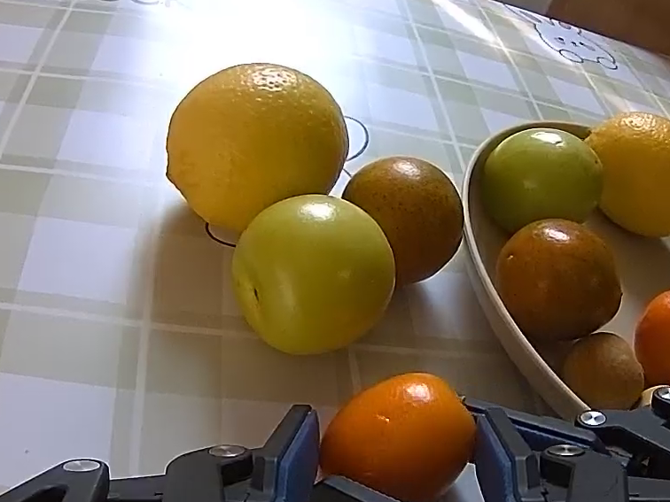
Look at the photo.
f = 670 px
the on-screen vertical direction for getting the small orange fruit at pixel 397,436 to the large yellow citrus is up
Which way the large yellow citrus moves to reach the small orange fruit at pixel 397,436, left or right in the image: right.
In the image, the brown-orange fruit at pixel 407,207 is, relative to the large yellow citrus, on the right.
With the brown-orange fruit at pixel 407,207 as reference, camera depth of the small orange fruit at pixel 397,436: closer.
